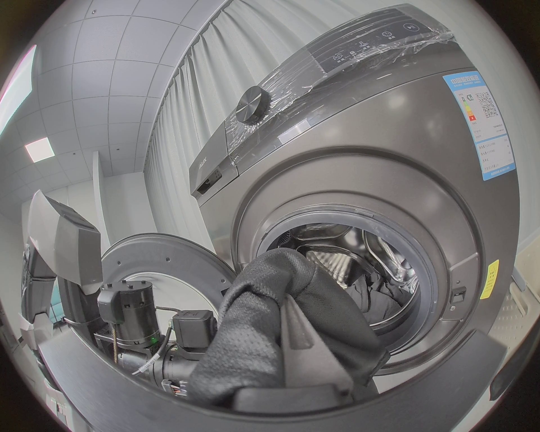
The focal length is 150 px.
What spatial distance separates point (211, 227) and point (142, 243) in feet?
0.57

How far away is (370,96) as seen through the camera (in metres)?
0.10

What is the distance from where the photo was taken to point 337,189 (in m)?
0.17

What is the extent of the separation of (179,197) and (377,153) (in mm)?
2033

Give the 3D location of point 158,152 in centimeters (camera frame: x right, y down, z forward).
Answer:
(-200.4, -112.3, 209.1)

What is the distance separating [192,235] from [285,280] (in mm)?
1837

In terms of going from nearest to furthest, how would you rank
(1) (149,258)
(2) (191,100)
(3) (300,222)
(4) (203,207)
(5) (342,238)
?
(3) (300,222), (1) (149,258), (4) (203,207), (5) (342,238), (2) (191,100)

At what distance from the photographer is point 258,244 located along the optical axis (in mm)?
272

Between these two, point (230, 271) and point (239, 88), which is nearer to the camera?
point (230, 271)

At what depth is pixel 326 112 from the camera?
0.448 ft

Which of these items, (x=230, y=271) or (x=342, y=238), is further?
(x=342, y=238)

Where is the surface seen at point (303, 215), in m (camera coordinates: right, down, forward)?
(0.044, -0.001, 0.198)

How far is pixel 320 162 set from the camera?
6.59 inches

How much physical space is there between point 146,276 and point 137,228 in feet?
13.00

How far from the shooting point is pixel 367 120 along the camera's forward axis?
0.12 meters

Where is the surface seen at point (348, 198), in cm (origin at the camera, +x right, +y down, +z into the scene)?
(9.2, -2.1, 16.2)

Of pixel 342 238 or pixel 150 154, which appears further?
pixel 150 154

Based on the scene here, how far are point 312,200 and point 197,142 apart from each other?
1.40m

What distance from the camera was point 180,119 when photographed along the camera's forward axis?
53.47 inches

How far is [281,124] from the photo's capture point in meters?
0.17

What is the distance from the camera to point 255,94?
17.0cm

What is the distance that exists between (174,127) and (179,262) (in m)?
2.03

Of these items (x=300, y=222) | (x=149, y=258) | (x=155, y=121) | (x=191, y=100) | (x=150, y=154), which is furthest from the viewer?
(x=150, y=154)
